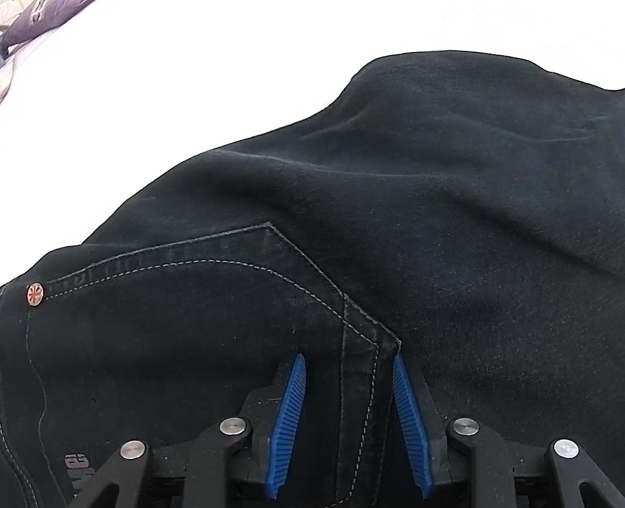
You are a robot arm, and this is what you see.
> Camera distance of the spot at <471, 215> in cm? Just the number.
13.3
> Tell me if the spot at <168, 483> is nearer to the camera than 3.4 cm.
No.
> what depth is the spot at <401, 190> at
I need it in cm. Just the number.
13.4
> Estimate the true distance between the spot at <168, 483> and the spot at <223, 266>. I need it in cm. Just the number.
8.5
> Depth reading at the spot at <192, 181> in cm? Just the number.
14.6
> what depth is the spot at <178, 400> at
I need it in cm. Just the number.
12.2
